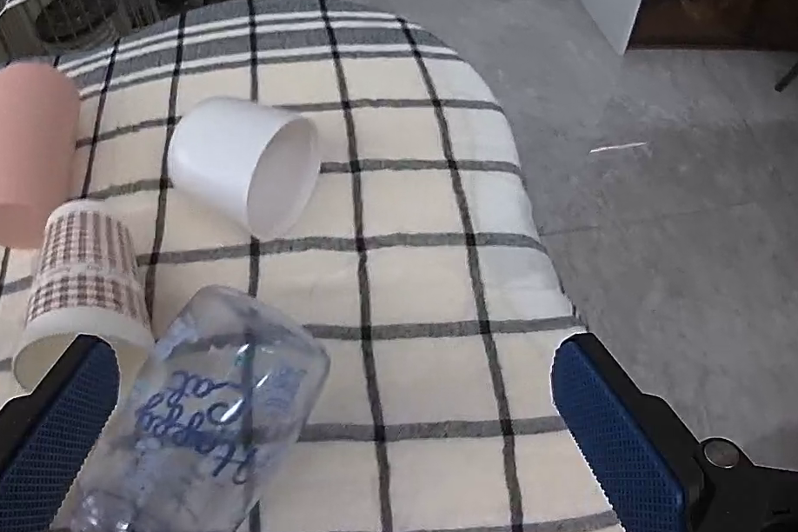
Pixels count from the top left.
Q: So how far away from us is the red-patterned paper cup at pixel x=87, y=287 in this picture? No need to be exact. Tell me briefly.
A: 9 in from the camera.
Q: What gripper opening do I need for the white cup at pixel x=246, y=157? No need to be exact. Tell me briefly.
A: The white cup at pixel x=246, y=157: about 3 in.
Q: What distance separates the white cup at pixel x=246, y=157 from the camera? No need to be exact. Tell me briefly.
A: About 10 in.
